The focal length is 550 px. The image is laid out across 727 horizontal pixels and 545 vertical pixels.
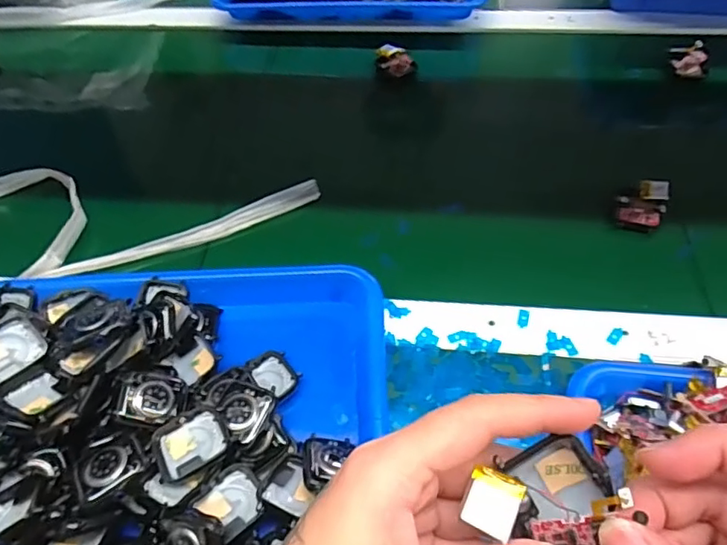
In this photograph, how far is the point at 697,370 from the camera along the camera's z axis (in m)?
0.359

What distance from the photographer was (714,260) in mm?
564

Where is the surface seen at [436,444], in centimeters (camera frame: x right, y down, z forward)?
(2.5, 5.9, 18.8)

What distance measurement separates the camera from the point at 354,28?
657 millimetres

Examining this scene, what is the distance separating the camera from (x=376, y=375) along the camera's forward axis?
1.239 feet

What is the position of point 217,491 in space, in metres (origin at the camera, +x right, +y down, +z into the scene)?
(-0.089, 0.133, 0.336)

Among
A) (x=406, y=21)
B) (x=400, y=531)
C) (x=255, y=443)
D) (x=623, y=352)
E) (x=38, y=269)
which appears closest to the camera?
(x=400, y=531)

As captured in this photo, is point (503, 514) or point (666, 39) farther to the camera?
point (666, 39)

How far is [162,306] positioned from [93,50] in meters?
0.617

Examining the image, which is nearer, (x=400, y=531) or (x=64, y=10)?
(x=400, y=531)

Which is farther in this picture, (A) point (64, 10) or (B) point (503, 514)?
(A) point (64, 10)

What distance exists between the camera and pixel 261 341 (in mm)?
423

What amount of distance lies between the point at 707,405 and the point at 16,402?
43.1 centimetres

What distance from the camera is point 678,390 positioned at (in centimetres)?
35.3

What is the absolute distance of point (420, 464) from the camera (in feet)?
0.609

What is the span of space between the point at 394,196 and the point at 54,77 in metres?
0.691

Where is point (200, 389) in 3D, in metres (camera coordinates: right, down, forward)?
(-0.110, 0.079, 0.373)

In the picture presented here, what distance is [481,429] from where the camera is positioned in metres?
0.190

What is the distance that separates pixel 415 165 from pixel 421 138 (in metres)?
0.070

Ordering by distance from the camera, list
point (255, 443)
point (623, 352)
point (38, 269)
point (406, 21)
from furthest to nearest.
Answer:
point (406, 21) → point (38, 269) → point (623, 352) → point (255, 443)

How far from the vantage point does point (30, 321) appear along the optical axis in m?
0.376

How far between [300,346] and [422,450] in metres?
0.244

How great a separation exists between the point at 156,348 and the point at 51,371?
0.223ft
